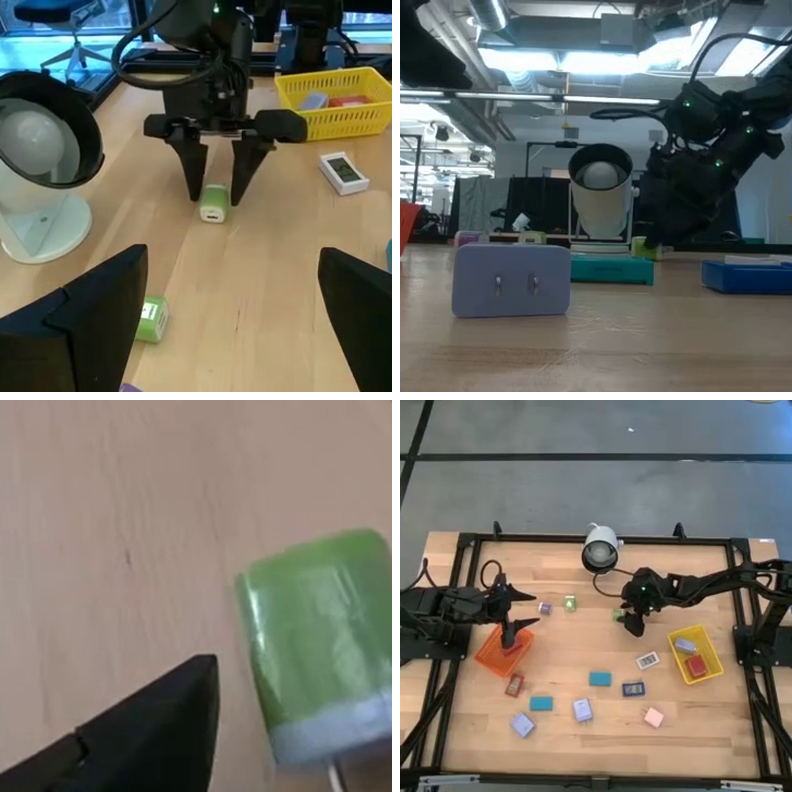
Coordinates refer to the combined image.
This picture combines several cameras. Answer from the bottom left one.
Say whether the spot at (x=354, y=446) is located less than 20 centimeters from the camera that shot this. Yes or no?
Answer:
Yes.
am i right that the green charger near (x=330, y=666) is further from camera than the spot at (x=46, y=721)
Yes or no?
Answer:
No.
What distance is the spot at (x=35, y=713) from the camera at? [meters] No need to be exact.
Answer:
About 0.14 meters.
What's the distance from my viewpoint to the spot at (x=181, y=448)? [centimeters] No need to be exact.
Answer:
About 15 centimeters.
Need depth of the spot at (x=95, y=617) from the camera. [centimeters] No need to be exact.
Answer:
About 15 centimeters.
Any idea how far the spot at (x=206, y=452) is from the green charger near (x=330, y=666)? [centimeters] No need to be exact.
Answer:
About 7 centimeters.
